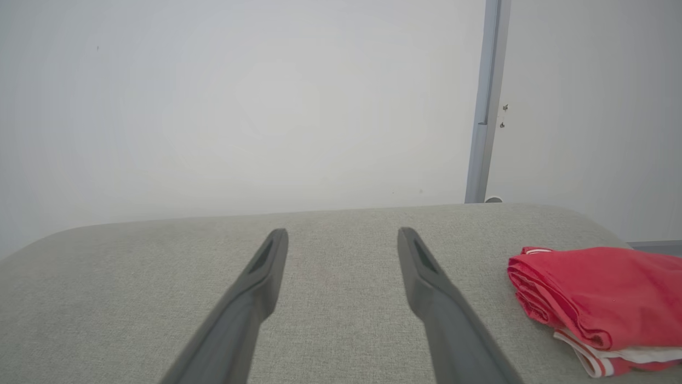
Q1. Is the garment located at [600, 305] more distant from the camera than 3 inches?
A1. Yes

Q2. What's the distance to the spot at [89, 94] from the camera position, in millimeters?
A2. 594 millimeters

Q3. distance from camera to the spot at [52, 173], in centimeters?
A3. 69.9 centimeters

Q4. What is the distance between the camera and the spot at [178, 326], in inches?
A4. 11.1 inches

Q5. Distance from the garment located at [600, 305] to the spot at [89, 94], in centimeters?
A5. 94.4 centimeters

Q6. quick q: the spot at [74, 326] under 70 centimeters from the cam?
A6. Yes

